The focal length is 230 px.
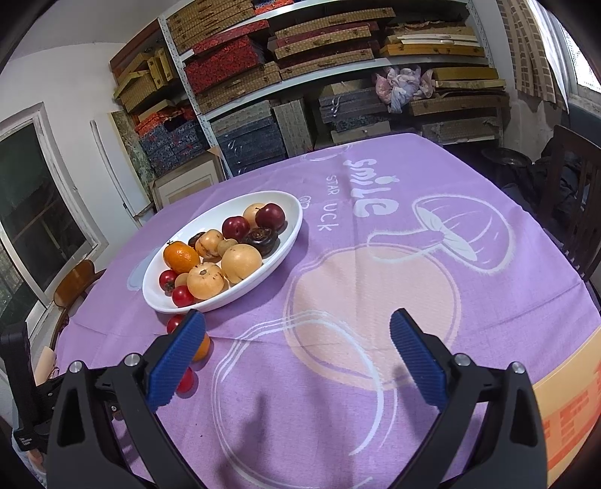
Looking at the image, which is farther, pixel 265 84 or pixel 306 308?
pixel 265 84

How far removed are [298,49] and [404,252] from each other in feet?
4.079

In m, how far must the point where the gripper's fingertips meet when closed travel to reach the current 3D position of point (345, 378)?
0.067

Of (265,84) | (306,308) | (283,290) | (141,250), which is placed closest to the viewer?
(306,308)

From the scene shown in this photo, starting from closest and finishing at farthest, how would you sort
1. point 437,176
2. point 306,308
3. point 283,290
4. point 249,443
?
point 249,443, point 306,308, point 283,290, point 437,176

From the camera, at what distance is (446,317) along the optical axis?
0.492 feet

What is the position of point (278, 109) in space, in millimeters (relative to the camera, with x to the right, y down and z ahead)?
(-107, -798, 1166)

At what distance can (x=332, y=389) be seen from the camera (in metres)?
0.140

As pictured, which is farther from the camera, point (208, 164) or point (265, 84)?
point (208, 164)

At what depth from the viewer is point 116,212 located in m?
1.203

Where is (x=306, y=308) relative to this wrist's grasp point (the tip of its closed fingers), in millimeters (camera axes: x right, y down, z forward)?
(8, 19, 79)

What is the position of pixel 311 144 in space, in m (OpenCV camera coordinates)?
(0.087, -0.613, 1.281)

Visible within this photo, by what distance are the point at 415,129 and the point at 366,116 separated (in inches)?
11.68

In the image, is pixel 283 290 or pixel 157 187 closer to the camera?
pixel 283 290

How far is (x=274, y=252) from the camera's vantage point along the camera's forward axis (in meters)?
0.282

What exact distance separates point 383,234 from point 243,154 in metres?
1.296

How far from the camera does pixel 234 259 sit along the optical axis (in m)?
0.237

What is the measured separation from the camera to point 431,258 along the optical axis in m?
0.202

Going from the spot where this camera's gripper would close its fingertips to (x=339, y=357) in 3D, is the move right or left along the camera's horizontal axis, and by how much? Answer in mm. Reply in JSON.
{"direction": "right", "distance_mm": 32}

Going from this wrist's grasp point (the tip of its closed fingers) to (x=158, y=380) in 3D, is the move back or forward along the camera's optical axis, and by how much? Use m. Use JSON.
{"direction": "back", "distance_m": 0.068}

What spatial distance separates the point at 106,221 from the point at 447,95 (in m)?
2.160

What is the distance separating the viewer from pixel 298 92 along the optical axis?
1178 millimetres

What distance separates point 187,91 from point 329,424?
159.1 cm

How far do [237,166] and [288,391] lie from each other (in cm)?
143.6

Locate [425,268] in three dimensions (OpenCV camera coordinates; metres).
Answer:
(0.123, 0.020, 0.196)

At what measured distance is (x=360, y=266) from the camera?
228 millimetres

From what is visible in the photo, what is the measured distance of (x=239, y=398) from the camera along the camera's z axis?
0.153 metres
